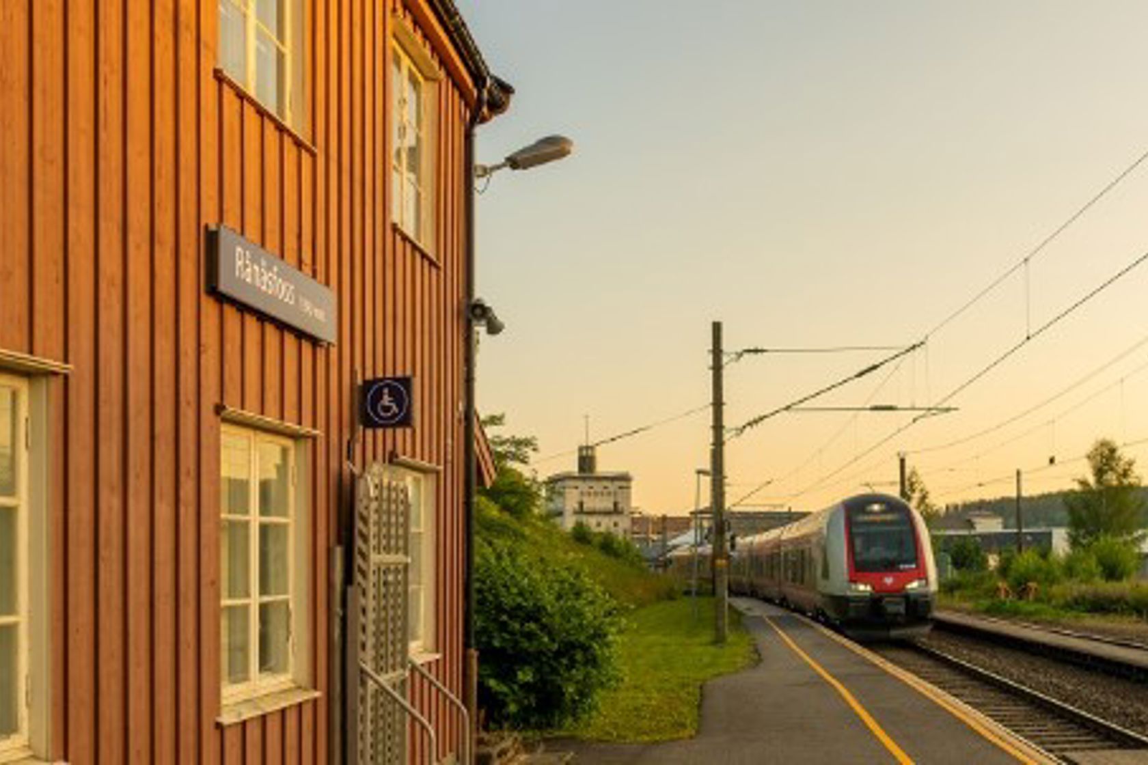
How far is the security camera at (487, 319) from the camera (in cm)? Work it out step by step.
Opposite edges: (469, 305), (503, 331)
Physical span: about 34.1 cm
Span in the image = sqrt((503 - 469)^2 + (331 - 305)^2) = 43 px
Focal length: about 1630 px
Depth = focal length * physical span / span in the image = 1630 * 34.1 / 43 = 1292.6 cm
